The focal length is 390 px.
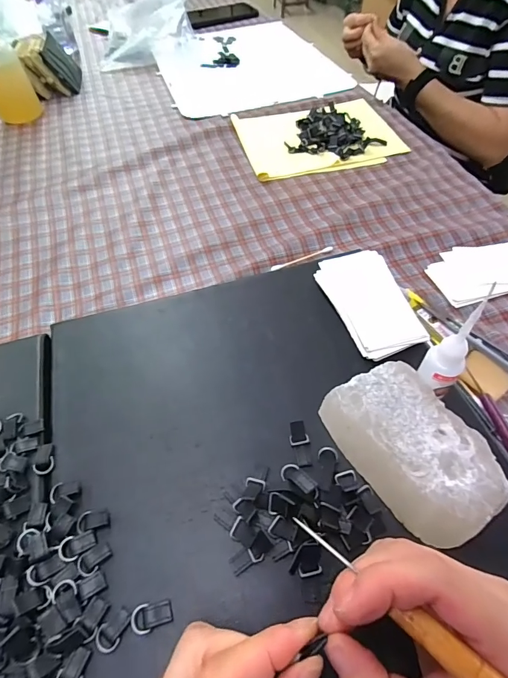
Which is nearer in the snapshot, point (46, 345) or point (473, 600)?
point (473, 600)

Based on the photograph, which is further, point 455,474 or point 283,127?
point 283,127

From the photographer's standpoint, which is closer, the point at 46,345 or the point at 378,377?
the point at 378,377

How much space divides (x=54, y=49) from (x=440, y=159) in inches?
25.34

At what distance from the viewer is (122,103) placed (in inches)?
24.91

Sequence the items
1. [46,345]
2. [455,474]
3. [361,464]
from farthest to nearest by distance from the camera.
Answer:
[46,345], [361,464], [455,474]

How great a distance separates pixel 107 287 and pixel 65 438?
169 mm

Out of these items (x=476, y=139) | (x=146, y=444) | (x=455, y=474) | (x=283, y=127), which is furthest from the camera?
(x=476, y=139)

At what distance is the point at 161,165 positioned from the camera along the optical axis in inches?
20.32

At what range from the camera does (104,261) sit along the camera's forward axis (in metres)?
0.42

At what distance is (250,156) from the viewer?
51.4 cm

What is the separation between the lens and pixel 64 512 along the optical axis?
243mm

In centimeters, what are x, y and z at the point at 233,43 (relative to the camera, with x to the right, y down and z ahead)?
(-4.0, -58.3, 76.3)

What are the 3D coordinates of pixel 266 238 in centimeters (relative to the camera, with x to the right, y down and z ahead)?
(1.4, -11.1, 43.1)

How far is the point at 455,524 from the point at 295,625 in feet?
0.36

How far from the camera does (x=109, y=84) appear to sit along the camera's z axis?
67.8 cm

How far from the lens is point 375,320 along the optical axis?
1.069 feet

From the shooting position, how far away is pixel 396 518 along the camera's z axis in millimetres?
242

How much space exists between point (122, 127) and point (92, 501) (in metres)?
0.55

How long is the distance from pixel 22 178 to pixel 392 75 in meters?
0.64

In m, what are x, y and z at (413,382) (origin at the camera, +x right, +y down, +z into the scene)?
(0.107, 0.029, 0.260)

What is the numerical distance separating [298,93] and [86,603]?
2.286 feet

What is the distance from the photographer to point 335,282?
0.35 metres
